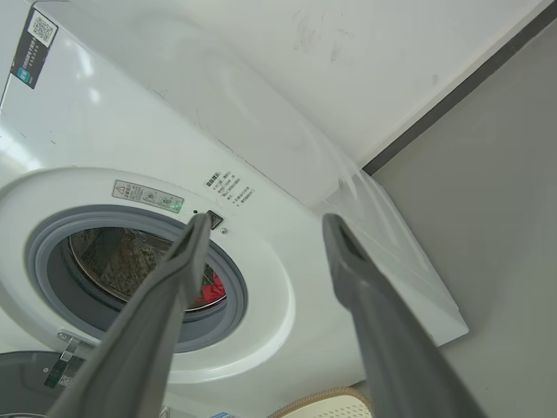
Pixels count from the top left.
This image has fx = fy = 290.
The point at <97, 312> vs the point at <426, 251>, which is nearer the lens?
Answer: the point at <97, 312>
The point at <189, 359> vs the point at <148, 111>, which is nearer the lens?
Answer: the point at <148, 111>
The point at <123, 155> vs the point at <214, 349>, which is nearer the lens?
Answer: the point at <123, 155>
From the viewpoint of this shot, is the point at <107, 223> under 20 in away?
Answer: yes
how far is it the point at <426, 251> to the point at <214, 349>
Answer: 20.1 in
